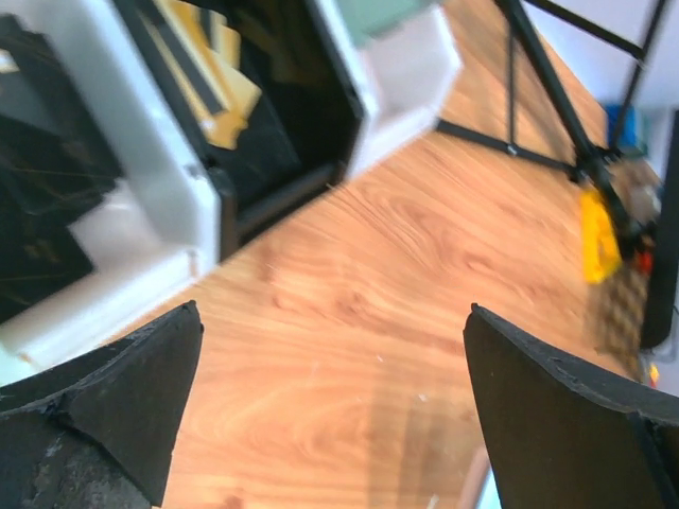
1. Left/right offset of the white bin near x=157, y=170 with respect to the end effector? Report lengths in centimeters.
9.1 left
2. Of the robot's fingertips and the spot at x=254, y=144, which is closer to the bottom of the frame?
the robot's fingertips
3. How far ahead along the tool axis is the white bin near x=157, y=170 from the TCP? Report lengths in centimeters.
10.2
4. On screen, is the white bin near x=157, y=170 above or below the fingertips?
above
